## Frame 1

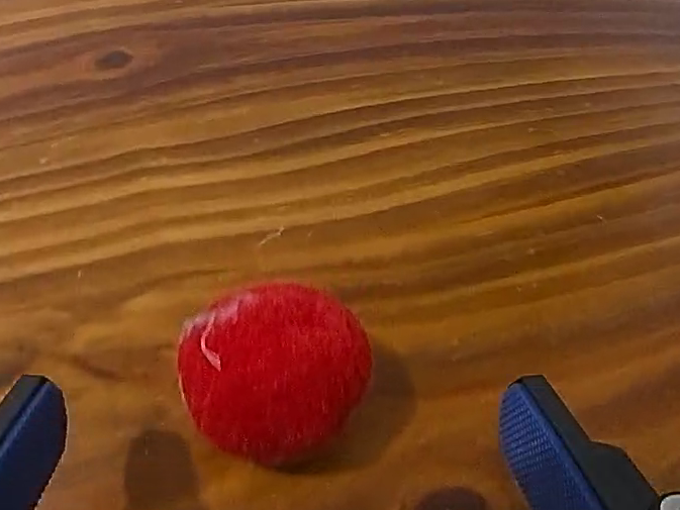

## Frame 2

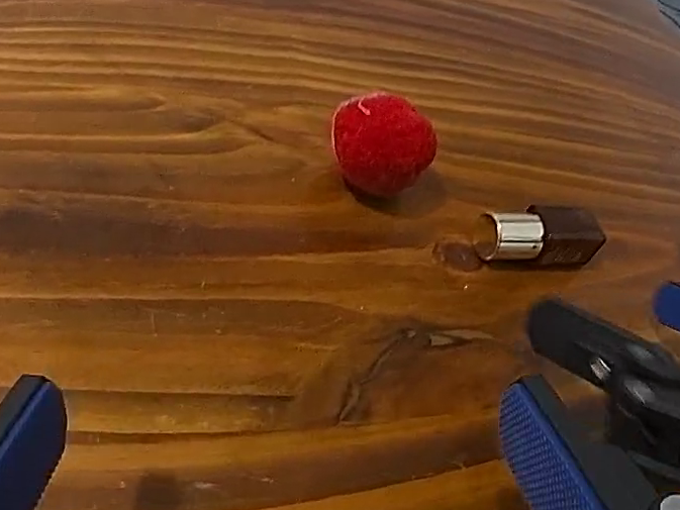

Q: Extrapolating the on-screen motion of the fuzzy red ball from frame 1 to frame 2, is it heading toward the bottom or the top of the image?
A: The top
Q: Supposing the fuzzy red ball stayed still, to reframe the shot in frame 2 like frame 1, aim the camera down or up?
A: Up
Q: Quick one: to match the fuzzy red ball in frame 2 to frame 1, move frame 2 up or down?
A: Down
